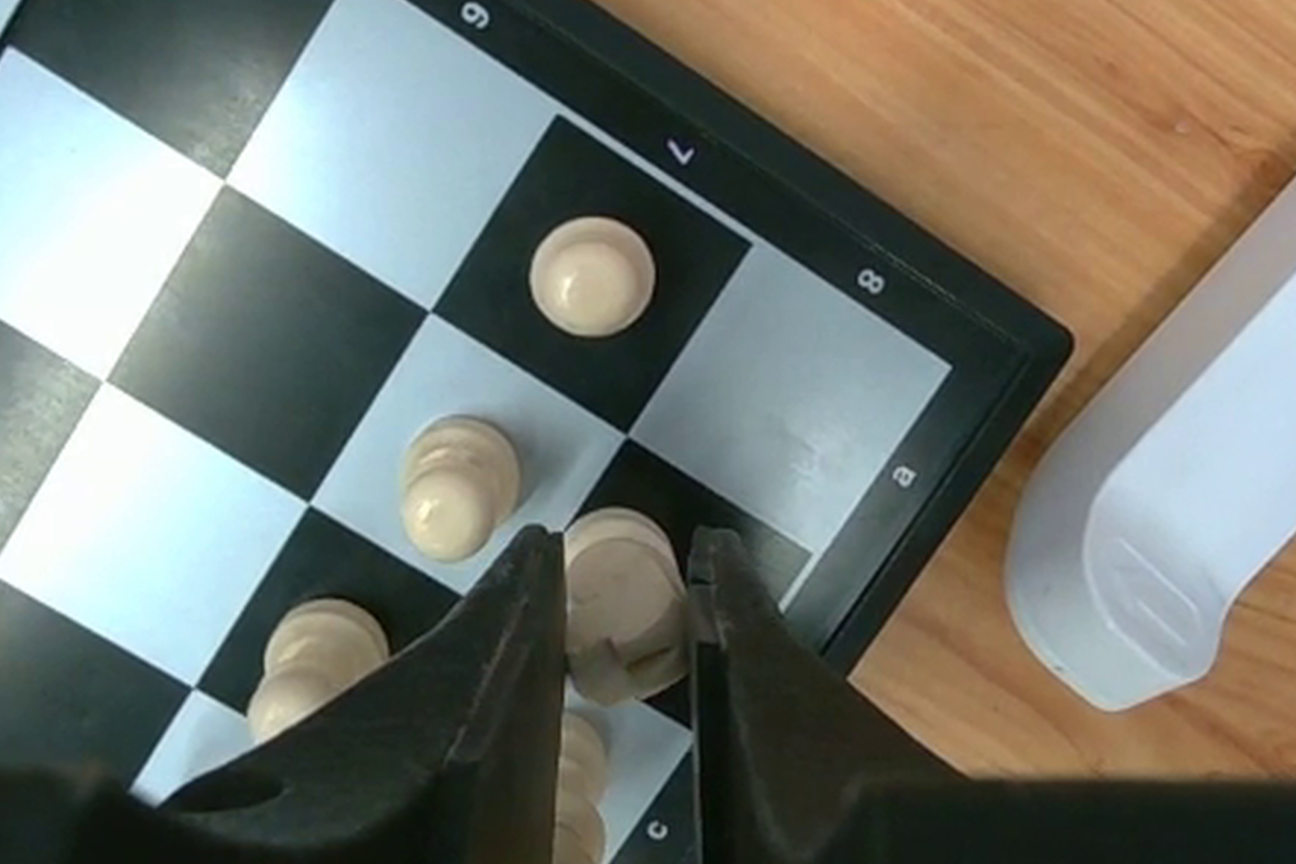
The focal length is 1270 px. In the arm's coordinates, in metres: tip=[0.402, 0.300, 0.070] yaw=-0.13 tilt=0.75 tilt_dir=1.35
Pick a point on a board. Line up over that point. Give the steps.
Board: pixel (30, 136)
Spot straight below the gripper: (631, 553)
Offset right in the picture ≈ -0.076 m
Offset up in the picture ≈ 0.052 m
Picture right, in the arm's axes = (cos(yaw), sin(yaw)) = (cos(-0.13), sin(-0.13)) = (0.992, -0.130)
Picture up, in the arm's axes = (-sin(yaw), cos(yaw)) = (0.130, 0.992)
Move = offset right × picture right + offset up × picture up = -0.076 × (0.992, -0.130) + 0.052 × (0.130, 0.992) = (-0.069, 0.061) m
Goal = tip + move = (0.402, 0.300) + (-0.069, 0.061) = (0.333, 0.361) m
Length of the move = √((-0.069)² + 0.061²) = 0.092 m
Lined up before the move (within 0.02 m)? 0.092 ≥ 0.02, so no
